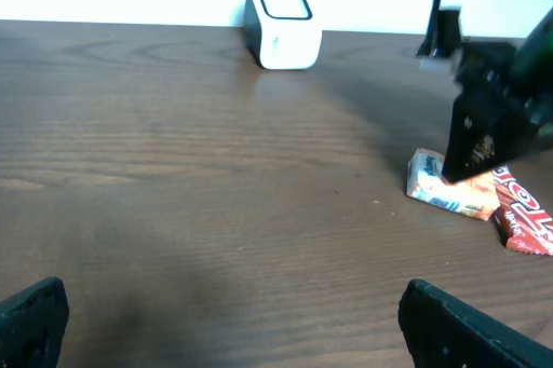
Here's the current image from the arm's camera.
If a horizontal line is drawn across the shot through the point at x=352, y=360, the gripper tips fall above it.
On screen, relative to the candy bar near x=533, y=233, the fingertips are lower.
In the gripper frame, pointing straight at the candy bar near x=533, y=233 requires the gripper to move down.
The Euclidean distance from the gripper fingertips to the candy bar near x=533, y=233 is 33.9 centimeters.
